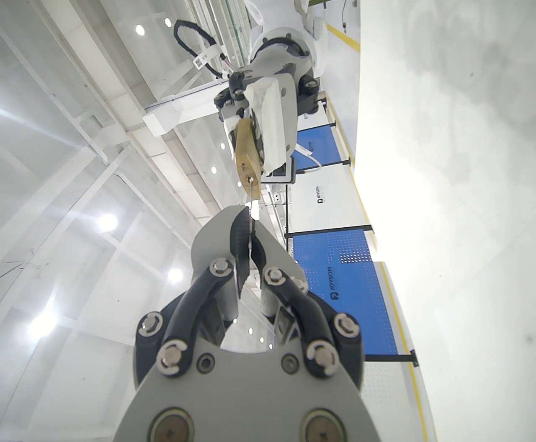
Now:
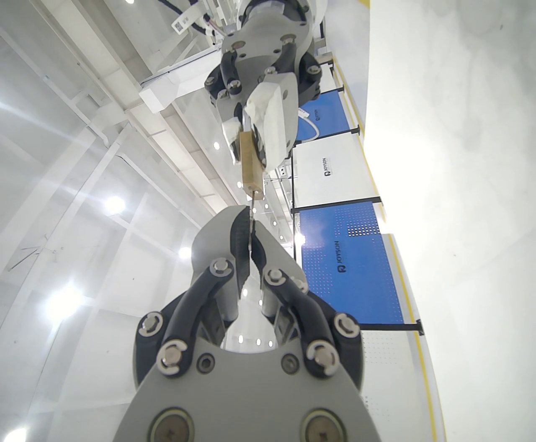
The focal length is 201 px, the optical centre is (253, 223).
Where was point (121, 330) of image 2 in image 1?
[100, 356]
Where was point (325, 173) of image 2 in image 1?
[318, 200]
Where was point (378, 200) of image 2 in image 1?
[369, 228]
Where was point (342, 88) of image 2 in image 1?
[334, 124]
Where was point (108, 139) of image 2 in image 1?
[107, 158]
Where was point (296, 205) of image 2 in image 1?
[290, 230]
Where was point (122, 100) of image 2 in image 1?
[125, 122]
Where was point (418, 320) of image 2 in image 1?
[412, 351]
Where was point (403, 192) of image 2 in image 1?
[394, 219]
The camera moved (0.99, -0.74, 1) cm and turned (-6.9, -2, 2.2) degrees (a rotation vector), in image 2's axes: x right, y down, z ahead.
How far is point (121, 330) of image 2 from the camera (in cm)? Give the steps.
In image 1: (100, 356)
Lens distortion: too large to triangulate
Depth by eye ≈ 255.1 cm
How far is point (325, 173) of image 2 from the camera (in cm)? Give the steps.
In image 1: (318, 200)
Lens distortion: small
With the camera's turn undone = (318, 200) rotated by (6.9, 2, -2.2) degrees = (326, 172)
Shift in x = 326 − 325 = 1 px, too small to triangulate
Depth by eye ≈ 295.1 cm
